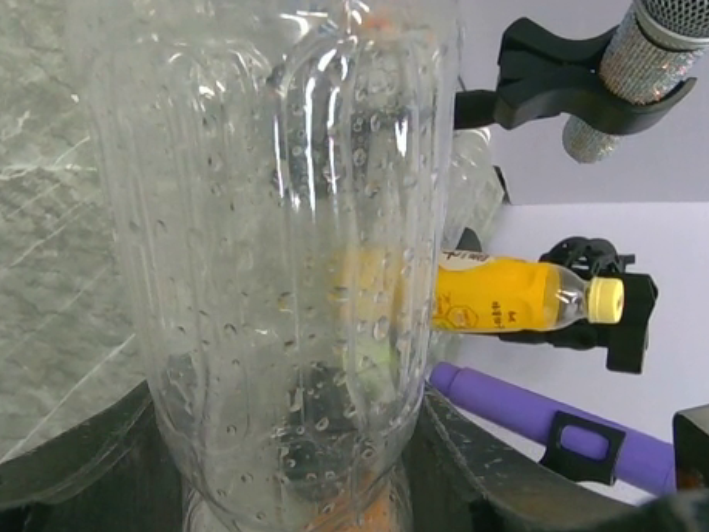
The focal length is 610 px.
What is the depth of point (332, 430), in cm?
10.7
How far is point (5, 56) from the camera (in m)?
0.282
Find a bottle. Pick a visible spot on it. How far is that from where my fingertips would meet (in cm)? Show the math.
Where the fingertips would meet: at (301, 379), depth ≈ 14.9 cm
Bottle: at (487, 294), depth ≈ 43.0 cm
Forward = object depth - fingertip depth = 43.0 - 14.9 = 28.1 cm
Right of the fingertips ≈ 12.1 cm
Down from the fingertips ≈ -2.6 cm
Distance = sqrt(forward^2 + right^2 + down^2) = sqrt(28.1^2 + 12.1^2 + (-2.6)^2) = 30.7 cm
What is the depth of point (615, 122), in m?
0.330
